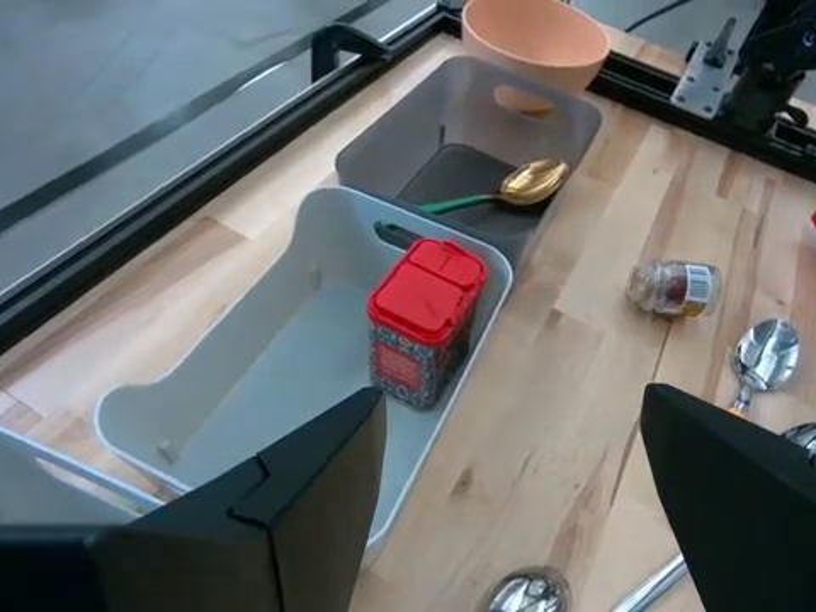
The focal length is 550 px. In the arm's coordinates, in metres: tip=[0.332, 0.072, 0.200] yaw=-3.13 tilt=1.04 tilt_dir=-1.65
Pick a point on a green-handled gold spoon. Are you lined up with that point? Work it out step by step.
Green-handled gold spoon: pixel (507, 184)
Spot straight below the gripper: below the picture
Error right in the picture ≈ 0.054 m
Error up in the picture ≈ 0.327 m
Picture right, in the arm's axes = (cos(yaw), sin(yaw)) = (cos(-3.13), sin(-3.13)) = (-1.000, -0.012)
Picture up, in the arm's axes = (-sin(yaw), cos(yaw)) = (0.012, -1.000)
Move = error right * picture right + error up * picture up = 0.054 * (-1.000, -0.012) + 0.327 * (0.012, -1.000) = (-0.050, -0.328) m
Goal = tip + move = (0.332, 0.072) + (-0.050, -0.328) = (0.282, -0.256) m
Distance to move = sqrt((-0.050)^2 + (-0.328)^2) = 0.332 m
Lined up (within 0.02 m)? 0.332 >= 0.02, so no
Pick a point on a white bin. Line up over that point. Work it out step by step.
White bin: pixel (242, 383)
Spot straight below the gripper: below the picture
Error right in the picture ≈ -0.119 m
Error up in the picture ≈ 0.124 m
Picture right, in the arm's axes = (cos(yaw), sin(yaw)) = (cos(-3.13), sin(-3.13)) = (-1.000, -0.012)
Picture up, in the arm's axes = (-sin(yaw), cos(yaw)) = (0.012, -1.000)
Move = error right * picture right + error up * picture up = -0.119 * (-1.000, -0.012) + 0.124 * (0.012, -1.000) = (0.120, -0.123) m
Goal = tip + move = (0.332, 0.072) + (0.120, -0.123) = (0.452, -0.051) m
Distance to move = sqrt(0.120^2 + (-0.123)^2) = 0.172 m
Lined up before moving (within 0.02 m)? 0.172 >= 0.02, so no
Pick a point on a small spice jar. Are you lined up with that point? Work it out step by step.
Small spice jar: pixel (674, 284)
Spot straight below the gripper: below the picture
Error right in the picture ≈ 0.172 m
Error up in the picture ≈ 0.217 m
Picture right, in the arm's axes = (cos(yaw), sin(yaw)) = (cos(-3.13), sin(-3.13)) = (-1.000, -0.012)
Picture up, in the arm's axes = (-sin(yaw), cos(yaw)) = (0.012, -1.000)
Move = error right * picture right + error up * picture up = 0.172 * (-1.000, -0.012) + 0.217 * (0.012, -1.000) = (-0.169, -0.219) m
Goal = tip + move = (0.332, 0.072) + (-0.169, -0.219) = (0.163, -0.147) m
Distance to move = sqrt((-0.169)^2 + (-0.219)^2) = 0.277 m
Lined up (within 0.02 m)? 0.277 >= 0.02, so no
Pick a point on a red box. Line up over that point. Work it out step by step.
Red box: pixel (425, 320)
Spot straight below the gripper: below the picture
Error right in the picture ≈ -0.013 m
Error up in the picture ≈ 0.121 m
Picture right, in the arm's axes = (cos(yaw), sin(yaw)) = (cos(-3.13), sin(-3.13)) = (-1.000, -0.012)
Picture up, in the arm's axes = (-sin(yaw), cos(yaw)) = (0.012, -1.000)
Move = error right * picture right + error up * picture up = -0.013 * (-1.000, -0.012) + 0.121 * (0.012, -1.000) = (0.014, -0.121) m
Goal = tip + move = (0.332, 0.072) + (0.014, -0.121) = (0.346, -0.049) m
Distance to move = sqrt(0.014^2 + (-0.121)^2) = 0.122 m
Lined up before moving (within 0.02 m)? 0.122 >= 0.02, so no
